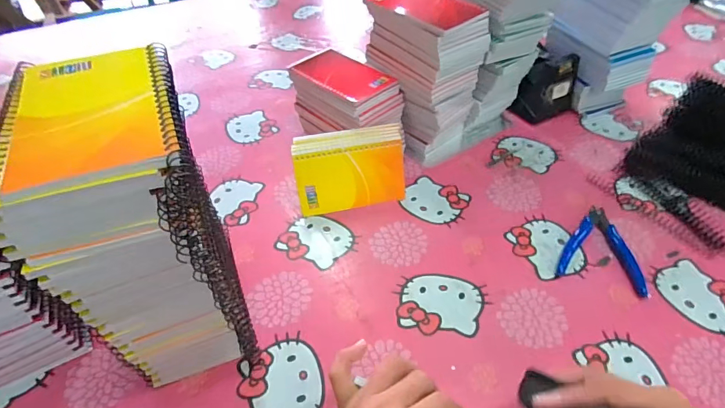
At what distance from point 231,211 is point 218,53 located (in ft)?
1.45

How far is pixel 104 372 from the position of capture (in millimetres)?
387

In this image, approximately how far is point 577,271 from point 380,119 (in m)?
0.29

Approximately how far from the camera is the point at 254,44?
0.84 meters

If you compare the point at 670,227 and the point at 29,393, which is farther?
the point at 670,227

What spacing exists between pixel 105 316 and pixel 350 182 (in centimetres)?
29.5

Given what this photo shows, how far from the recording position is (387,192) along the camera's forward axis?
52.4 centimetres

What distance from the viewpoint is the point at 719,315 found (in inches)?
16.17

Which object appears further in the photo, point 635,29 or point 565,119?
point 565,119

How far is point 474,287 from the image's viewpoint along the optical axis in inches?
17.37

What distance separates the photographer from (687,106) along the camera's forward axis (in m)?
0.56

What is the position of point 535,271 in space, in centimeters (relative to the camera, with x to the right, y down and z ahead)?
(18.7, 7.3, 45.2)

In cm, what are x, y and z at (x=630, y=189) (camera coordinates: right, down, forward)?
(34.3, -1.9, 53.2)

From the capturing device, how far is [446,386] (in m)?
0.37

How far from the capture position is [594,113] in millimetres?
640

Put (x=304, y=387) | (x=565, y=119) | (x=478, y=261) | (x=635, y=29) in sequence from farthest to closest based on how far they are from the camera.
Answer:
(x=565, y=119) > (x=635, y=29) > (x=478, y=261) > (x=304, y=387)

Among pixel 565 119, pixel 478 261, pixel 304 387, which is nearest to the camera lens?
pixel 304 387

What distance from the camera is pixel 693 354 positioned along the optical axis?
38.7cm

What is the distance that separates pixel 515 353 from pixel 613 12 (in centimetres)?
45.3

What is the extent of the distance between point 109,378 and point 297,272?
19.8 cm

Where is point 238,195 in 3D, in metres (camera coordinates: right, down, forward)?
(-0.162, -0.011, 0.543)

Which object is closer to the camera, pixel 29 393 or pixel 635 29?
pixel 29 393

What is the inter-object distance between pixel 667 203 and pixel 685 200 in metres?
0.02
